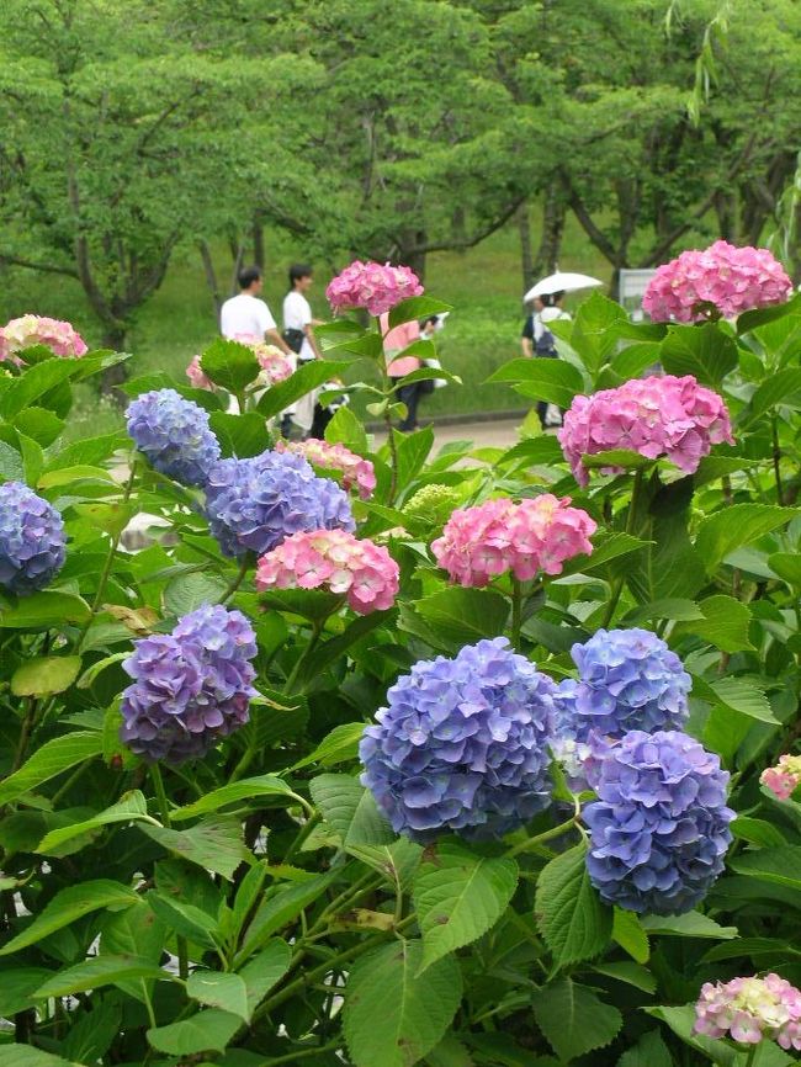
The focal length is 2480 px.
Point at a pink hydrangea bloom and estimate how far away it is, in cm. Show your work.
Pixel: (646, 423)
Edges: (558, 433), (727, 414)
Size in pixels = √((727 - 558)² + (433 - 414)²) = 170 px
Real size ≈ 22.2 cm
Depth = focal length · real size / size in pixels = 2480 · 22.2 / 170 = 323.9 cm
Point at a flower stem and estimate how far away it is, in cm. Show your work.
Pixel: (110, 558)
Edges: (78, 647), (134, 457)
Size in pixels = √((134 - 78)² + (647 - 457)²) = 198 px
Real size ≈ 26.0 cm
Depth = focal length · real size / size in pixels = 2480 · 26.0 / 198 = 325.7 cm
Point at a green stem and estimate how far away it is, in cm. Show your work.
Pixel: (165, 819)
Edges: (155, 763), (185, 980)
Size in pixels = √((185 - 155)² + (980 - 763)²) = 219 px
Real size ≈ 25.9 cm
Depth = focal length · real size / size in pixels = 2480 · 25.9 / 219 = 293.3 cm
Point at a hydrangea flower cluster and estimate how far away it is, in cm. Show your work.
Pixel: (463, 746)
Edges: (392, 824), (532, 664)
Size in pixels = √((532 - 392)² + (824 - 664)²) = 213 px
Real size ≈ 22.3 cm
Depth = focal length · real size / size in pixels = 2480 · 22.3 / 213 = 259.6 cm
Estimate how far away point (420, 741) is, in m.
2.569
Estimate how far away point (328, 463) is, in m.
3.888
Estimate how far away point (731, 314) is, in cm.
393.8
